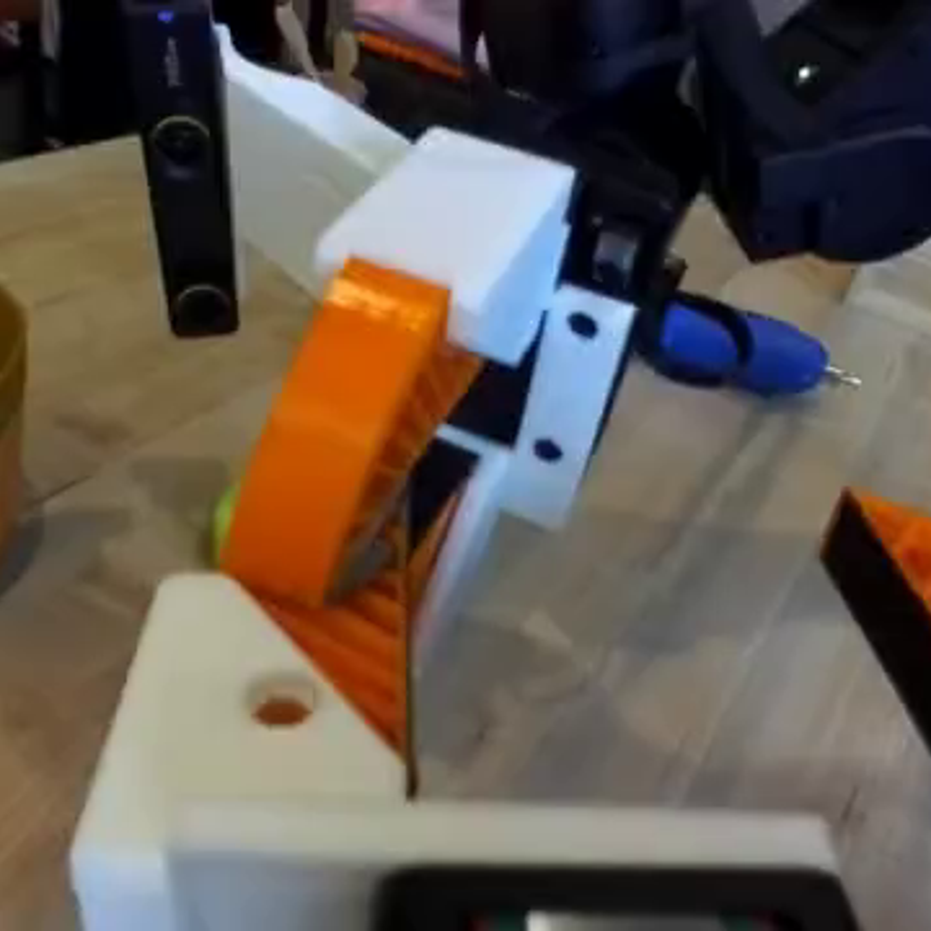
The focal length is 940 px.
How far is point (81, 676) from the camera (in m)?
0.34
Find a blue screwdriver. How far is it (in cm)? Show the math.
Pixel: (712, 345)
Edge pixels: (739, 386), (760, 316)
Size in pixels = √((760 - 739)² + (386 - 316)²) = 73 px
Physical size ≈ 4.5 cm
Depth = focal length · physical size / size in pixels = 940 · 4.5 / 73 = 57.9 cm
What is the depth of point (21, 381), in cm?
33.3
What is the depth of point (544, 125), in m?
0.22
